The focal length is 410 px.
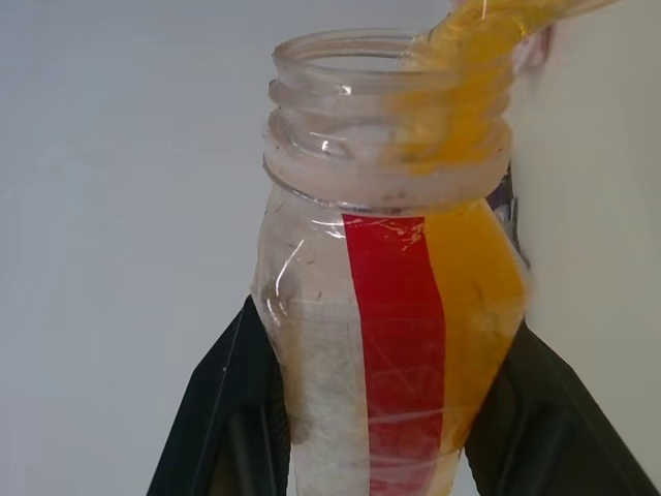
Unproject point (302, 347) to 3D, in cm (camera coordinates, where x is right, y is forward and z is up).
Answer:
(-0.5, 6.4, -1.6)

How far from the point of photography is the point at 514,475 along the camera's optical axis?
0.206 feet

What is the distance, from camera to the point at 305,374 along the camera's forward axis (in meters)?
0.07

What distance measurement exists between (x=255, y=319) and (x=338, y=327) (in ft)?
0.06

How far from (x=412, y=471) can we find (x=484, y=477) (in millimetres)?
13

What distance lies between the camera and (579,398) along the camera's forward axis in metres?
0.06

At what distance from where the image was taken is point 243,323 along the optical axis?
0.236 feet

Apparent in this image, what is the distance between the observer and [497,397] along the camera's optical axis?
0.06 m

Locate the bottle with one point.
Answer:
(394, 311)

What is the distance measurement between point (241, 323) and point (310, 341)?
0.050ft

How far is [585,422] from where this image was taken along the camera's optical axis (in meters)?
0.06

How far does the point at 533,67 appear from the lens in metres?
0.43

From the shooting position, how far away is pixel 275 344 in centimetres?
6.7

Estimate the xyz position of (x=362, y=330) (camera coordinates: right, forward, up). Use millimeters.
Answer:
(5, 60, -12)

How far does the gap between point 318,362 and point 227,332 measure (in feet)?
0.06
